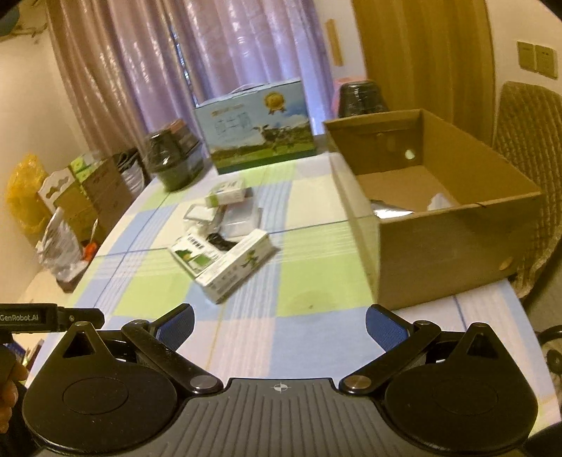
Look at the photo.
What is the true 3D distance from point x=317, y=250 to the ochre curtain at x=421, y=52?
About 70.8 centimetres, straight-line.

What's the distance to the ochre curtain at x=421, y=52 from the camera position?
55.0 centimetres.

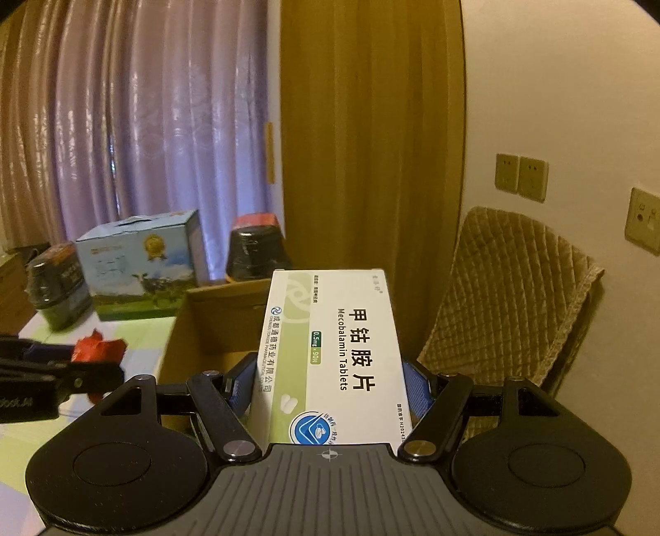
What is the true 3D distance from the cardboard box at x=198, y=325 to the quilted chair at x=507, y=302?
About 61.2 centimetres, straight-line.

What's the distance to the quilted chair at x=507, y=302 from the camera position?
59.4 centimetres.

